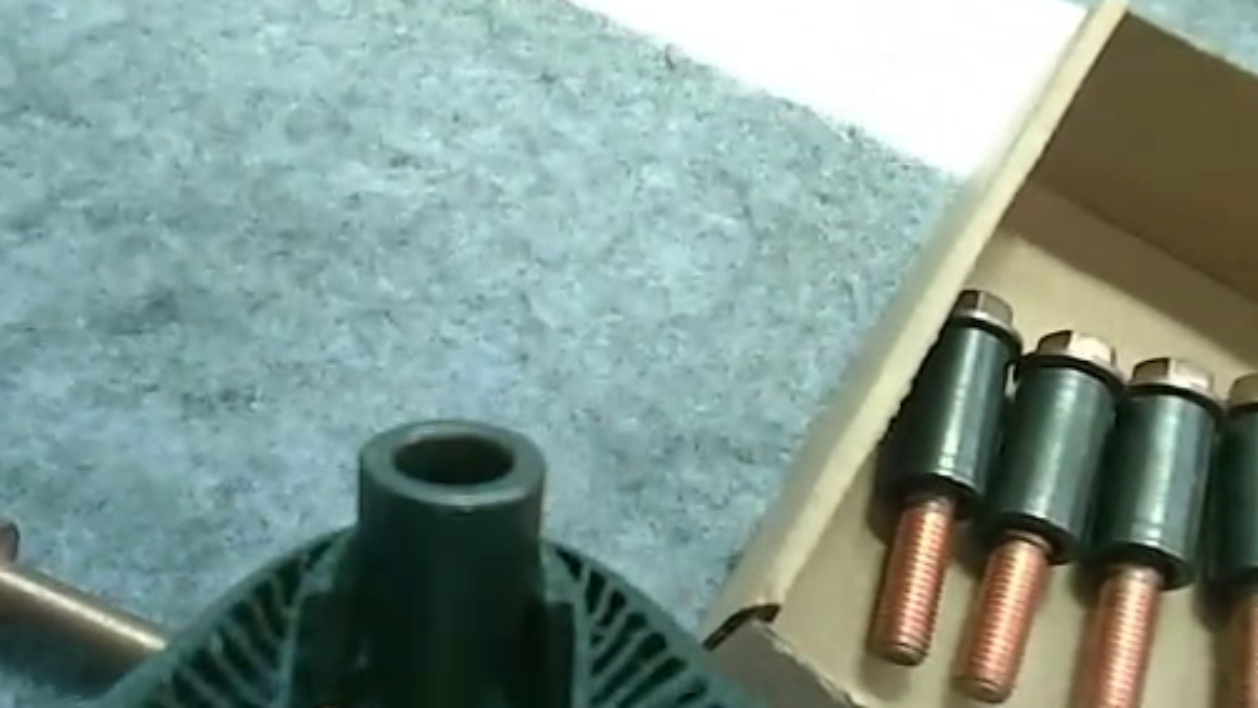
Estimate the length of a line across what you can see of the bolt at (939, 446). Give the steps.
Actual size: about 7.3 cm
Endpoints: (872, 650), (990, 297)
Apparent size = sqrt((990 - 872)^2 + (650 - 297)^2) = 372 px
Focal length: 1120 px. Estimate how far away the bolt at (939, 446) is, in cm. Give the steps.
Distance from the camera = focal length * actual size / apparent size = 1120 * 7.3 / 372 = 22.0 cm
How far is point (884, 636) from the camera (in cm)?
19.7
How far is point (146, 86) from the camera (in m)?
0.25
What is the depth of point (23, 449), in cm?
20.6
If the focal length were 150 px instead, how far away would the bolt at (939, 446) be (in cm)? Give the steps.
Distance from the camera = focal length * actual size / apparent size = 150 * 7.3 / 372 = 2.9 cm
